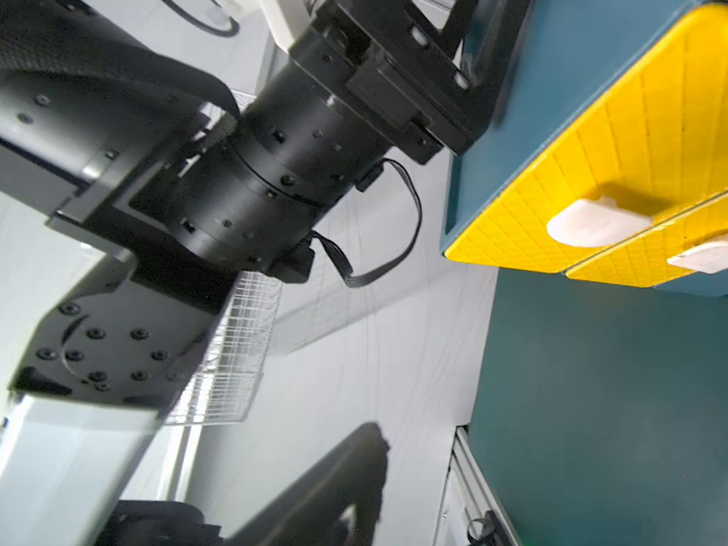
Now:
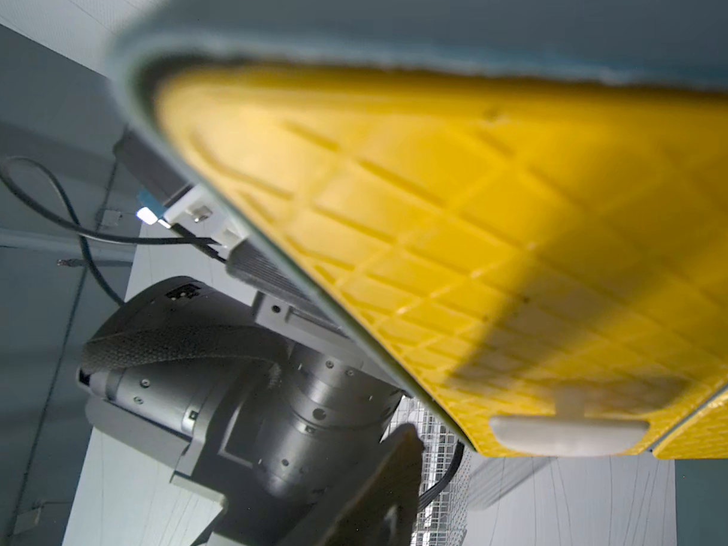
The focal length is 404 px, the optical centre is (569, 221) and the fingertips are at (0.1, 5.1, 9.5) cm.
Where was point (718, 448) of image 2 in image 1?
[626, 265]
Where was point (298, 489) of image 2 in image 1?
[235, 254]
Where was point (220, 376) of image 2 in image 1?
[151, 121]
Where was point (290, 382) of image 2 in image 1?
[253, 142]
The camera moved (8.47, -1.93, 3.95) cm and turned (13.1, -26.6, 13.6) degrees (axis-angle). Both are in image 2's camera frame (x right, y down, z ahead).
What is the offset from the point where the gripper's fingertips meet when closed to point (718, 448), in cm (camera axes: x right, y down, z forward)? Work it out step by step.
In image 1: (626, 265)
Lens distortion: small
With the camera's turn undone = (626, 265) rotated by (-13.1, 26.6, -13.6) degrees = (883, 338)
Disparity in x = 883 - 718 = 165 px
Pixels from centre = 883 - 569 = 314 px
Depth = (focal length * move right - pixels from centre * move ahead) / disparity = (404 * 8.47 - 314 * 3.95) / 165 = (3421.88 - 1240.3) / 165 = 2181.58 / 165 = 13.2 cm
Right of the camera ≈ 4.9 cm
Down from the camera ≈ 6.9 cm
Offset = (right, down, depth) - fingertips = (4.9, 6.9, 13.2) - (0.1, 5.1, 9.5) = (4.8, 1.8, 3.7) cm
Is that point where the fingertips would close? no
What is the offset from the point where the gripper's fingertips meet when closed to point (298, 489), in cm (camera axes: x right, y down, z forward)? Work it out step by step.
In image 1: (235, 254)
Lens distortion: small
With the camera's turn undone = (235, 254) rotated by (-13.1, 26.6, -13.6) degrees = (488, 380)
Disparity in x = 488 - 298 = 190 px
Pixels from centre = 488 - 569 = -81 px
Depth = (focal length * move right - pixels from centre * move ahead) / disparity = (404 * 8.47 - (-81) * 3.95) / 190 = (3421.88 - (-319.95)) / 190 = 3741.83 / 190 = 19.7 cm
Right of the camera ≈ -13.3 cm
Down from the camera ≈ 12.3 cm
Offset = (right, down, depth) - fingertips = (-13.3, 12.3, 19.7) - (0.1, 5.1, 9.5) = (-13.4, 7.2, 10.2) cm
Is that point where the fingertips would close? no
